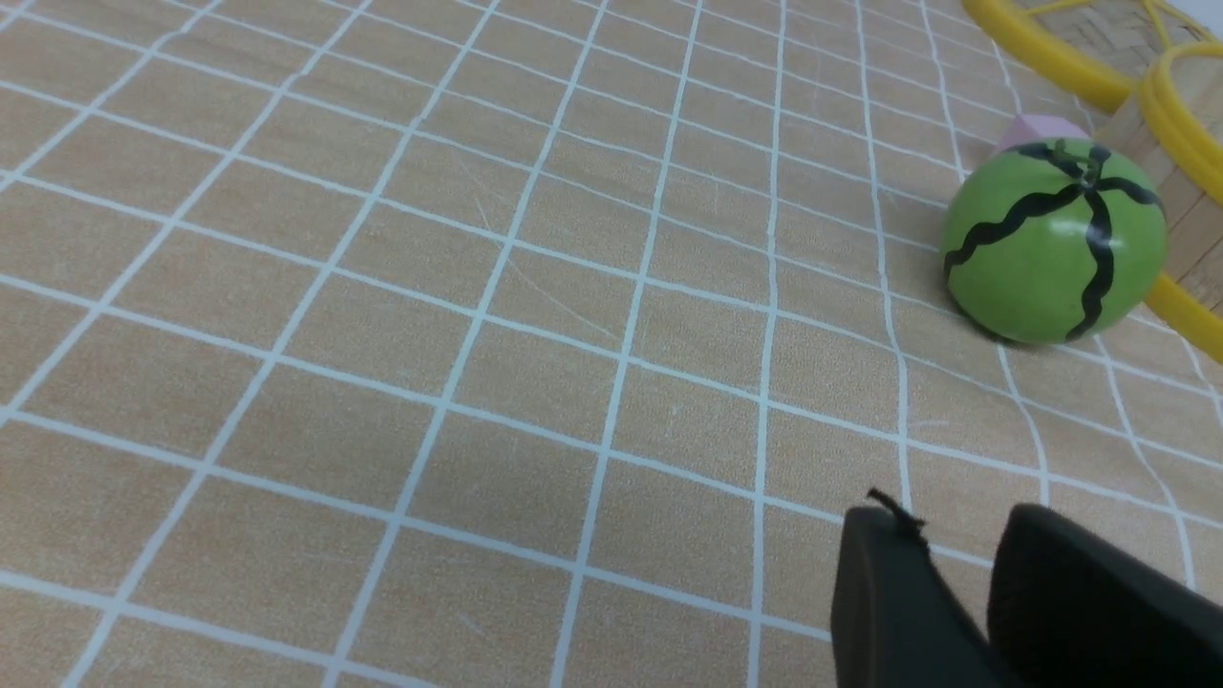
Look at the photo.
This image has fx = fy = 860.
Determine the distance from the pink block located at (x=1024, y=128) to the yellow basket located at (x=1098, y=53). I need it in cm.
roughly 19.9 centimeters
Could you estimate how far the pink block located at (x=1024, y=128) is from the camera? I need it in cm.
roughly 40.3 centimeters
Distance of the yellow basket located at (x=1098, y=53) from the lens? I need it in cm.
roughly 54.4 centimeters
